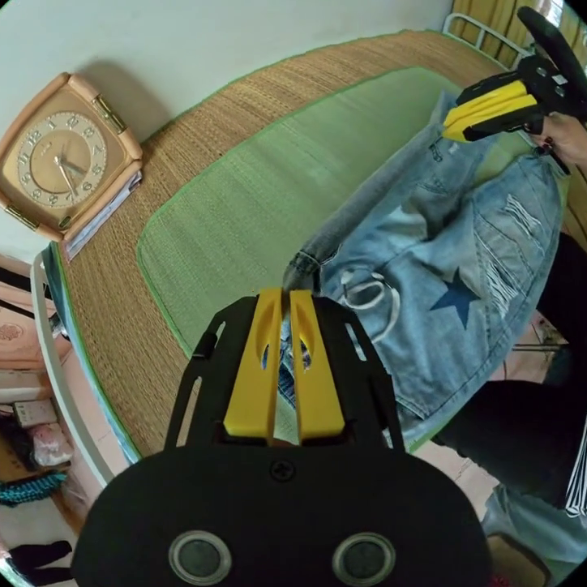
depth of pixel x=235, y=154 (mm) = 571
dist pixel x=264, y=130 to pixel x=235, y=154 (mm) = 122
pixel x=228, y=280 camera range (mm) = 506
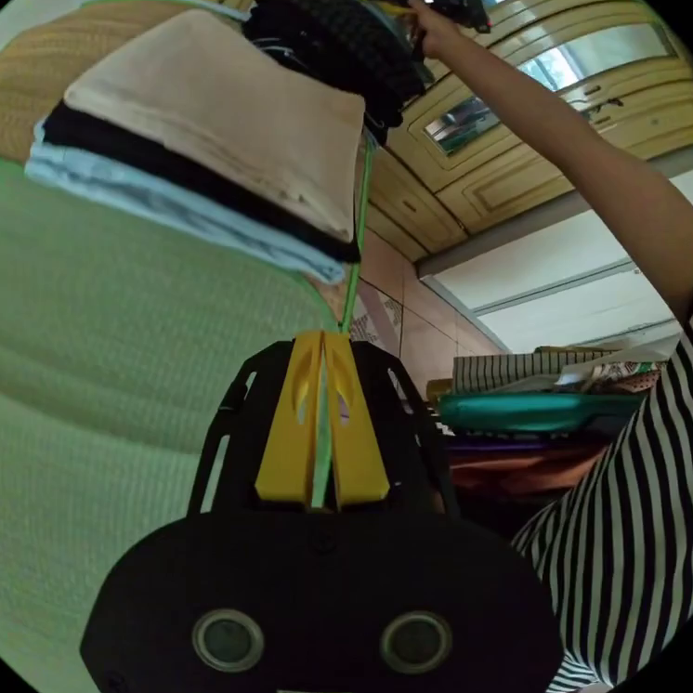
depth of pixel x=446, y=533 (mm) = 48
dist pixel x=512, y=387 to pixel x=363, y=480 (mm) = 865
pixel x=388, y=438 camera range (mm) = 77
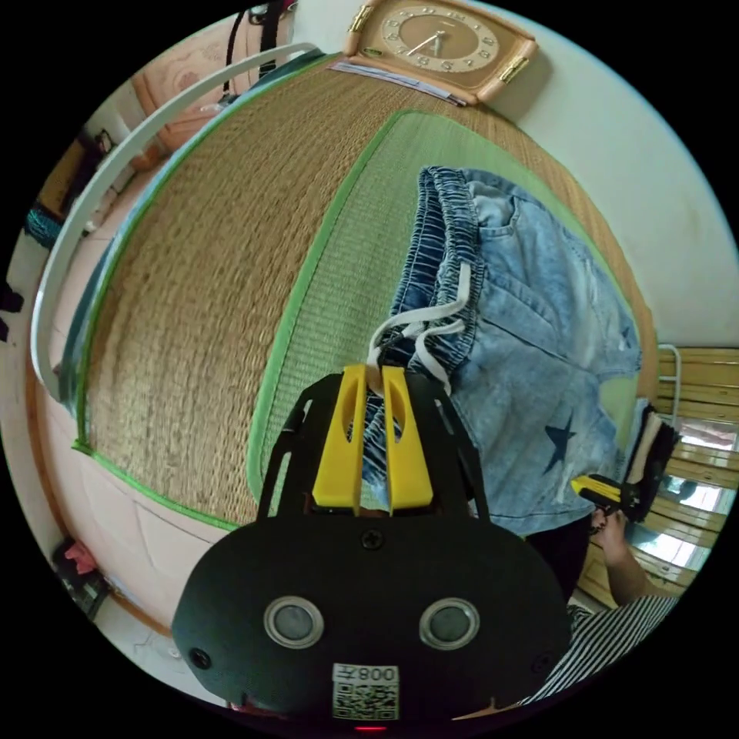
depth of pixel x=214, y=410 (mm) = 186
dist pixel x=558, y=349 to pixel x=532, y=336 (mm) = 79
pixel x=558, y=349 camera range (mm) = 271
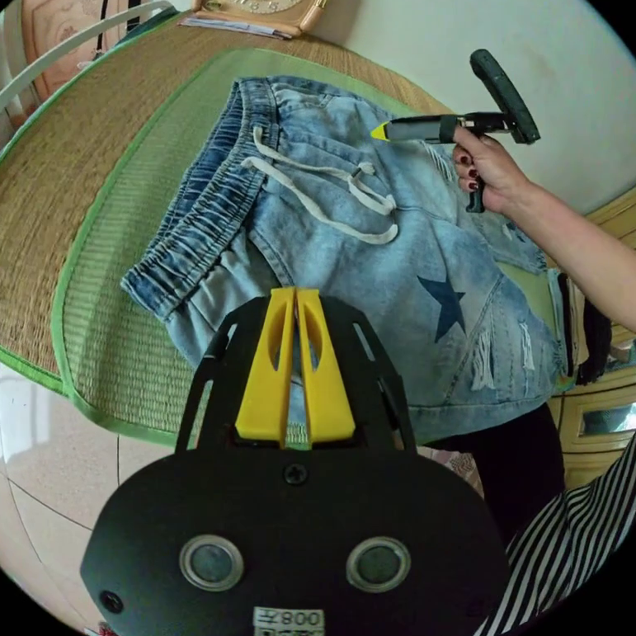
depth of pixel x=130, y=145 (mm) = 179
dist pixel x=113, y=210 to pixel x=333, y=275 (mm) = 256
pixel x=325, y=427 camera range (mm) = 66
